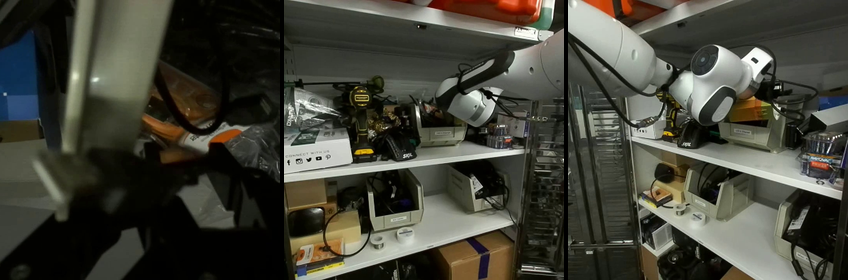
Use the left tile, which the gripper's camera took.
Operator: What's the distance from my viewpoint to the spot at pixel (40, 209)?
A: 23.0 in
B: 13.2 in
Robot: B: 13.2 in
Operator: what is distance of the spot at pixel (31, 79) to the camera
A: 6.2 in
B: 9.2 in
C: 19.8 in
D: 13.5 in
Robot: B: 9.2 in
Operator: checking depth order, the spot at pixel (23, 124) or the spot at pixel (13, 199) nearer the camera?
A: the spot at pixel (13, 199)
B: the spot at pixel (23, 124)
Robot: B: the spot at pixel (23, 124)
Operator: Report the depth value at the spot at pixel (34, 187).
A: 12.8 in
B: 7.5 in
C: 21.8 in
Robot: A: 12.8 in
Operator: What is the direct line distance between the spot at pixel (40, 209) and the spot at pixel (34, 187)?
A: 0.4 in
B: 0.6 in
C: 1.2 in
D: 2.1 in
Robot: C: 1.2 in
Operator: Measure the spot at pixel (13, 199) to the spot at pixel (31, 79), straight line.
A: 12.0 in
B: 6.4 in
C: 3.4 in
Robot: B: 6.4 in
Operator: Is the spot at pixel (25, 144) less than 5 in out from the lens?
A: Yes
B: No
Robot: B: No
Operator: Depth reading at the spot at pixel (17, 168)?
A: 12.4 in
B: 57.2 in
C: 34.4 in
D: 20.7 in
Robot: A: 12.4 in
